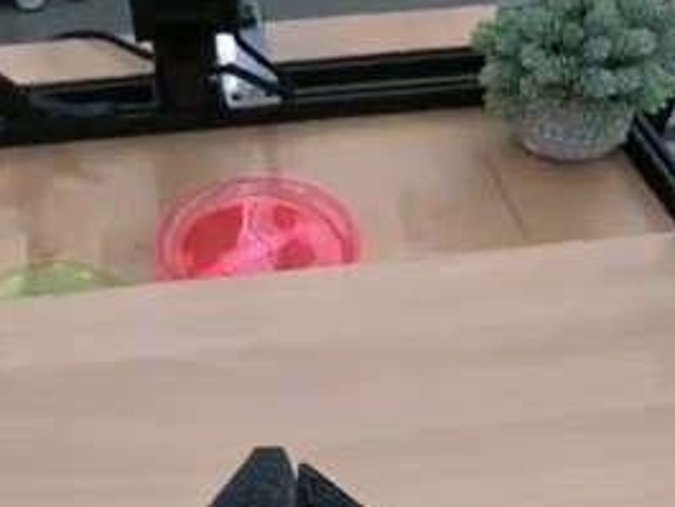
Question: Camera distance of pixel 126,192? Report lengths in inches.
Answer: approximately 26.1 inches

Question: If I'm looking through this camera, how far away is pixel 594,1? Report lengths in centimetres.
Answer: approximately 64.0 centimetres

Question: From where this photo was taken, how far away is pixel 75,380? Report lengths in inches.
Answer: approximately 13.5 inches

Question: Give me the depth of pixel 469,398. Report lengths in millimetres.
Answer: approximately 350 millimetres

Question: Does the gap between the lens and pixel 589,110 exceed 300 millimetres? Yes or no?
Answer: yes

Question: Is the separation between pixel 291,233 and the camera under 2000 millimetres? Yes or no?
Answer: yes

